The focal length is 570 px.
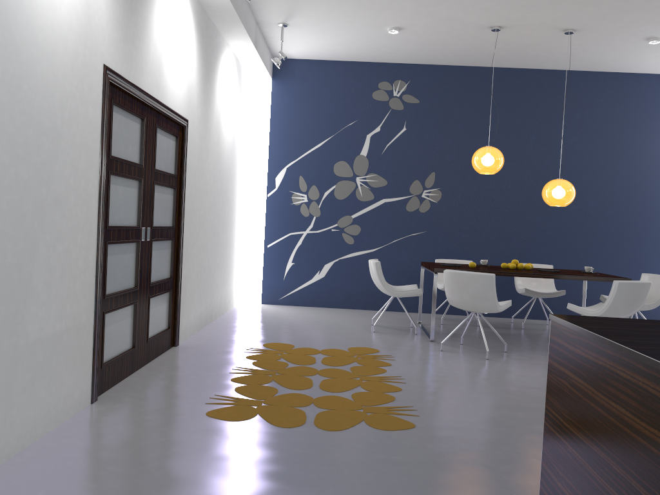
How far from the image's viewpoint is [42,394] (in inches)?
115

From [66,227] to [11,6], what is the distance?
3.64 ft

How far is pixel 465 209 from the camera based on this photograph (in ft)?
26.4

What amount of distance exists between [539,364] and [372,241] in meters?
3.37

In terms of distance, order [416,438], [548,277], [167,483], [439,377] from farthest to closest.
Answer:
[548,277], [439,377], [416,438], [167,483]

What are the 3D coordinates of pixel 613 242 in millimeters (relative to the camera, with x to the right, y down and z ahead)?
(3958, -68, 7987)

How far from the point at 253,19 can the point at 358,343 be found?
3.81 metres

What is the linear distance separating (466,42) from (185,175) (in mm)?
3968

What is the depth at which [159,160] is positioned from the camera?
4601 millimetres

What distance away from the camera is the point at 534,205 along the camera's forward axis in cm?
801

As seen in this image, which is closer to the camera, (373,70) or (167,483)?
(167,483)

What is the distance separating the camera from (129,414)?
3.34m

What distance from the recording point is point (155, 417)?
332cm

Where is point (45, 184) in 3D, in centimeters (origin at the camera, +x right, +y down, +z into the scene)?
(-142, -31, 285)

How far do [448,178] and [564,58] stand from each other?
2116mm

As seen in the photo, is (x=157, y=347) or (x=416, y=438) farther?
(x=157, y=347)

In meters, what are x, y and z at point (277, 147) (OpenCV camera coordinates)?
(-0.75, -1.42, 8.12)

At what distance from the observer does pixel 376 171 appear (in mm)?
8074

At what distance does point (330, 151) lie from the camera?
26.5 ft

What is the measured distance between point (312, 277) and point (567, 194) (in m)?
3.55

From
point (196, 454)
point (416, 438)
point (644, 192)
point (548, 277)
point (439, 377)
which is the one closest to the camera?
point (196, 454)

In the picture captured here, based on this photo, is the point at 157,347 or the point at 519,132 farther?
the point at 519,132

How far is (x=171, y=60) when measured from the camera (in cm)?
466
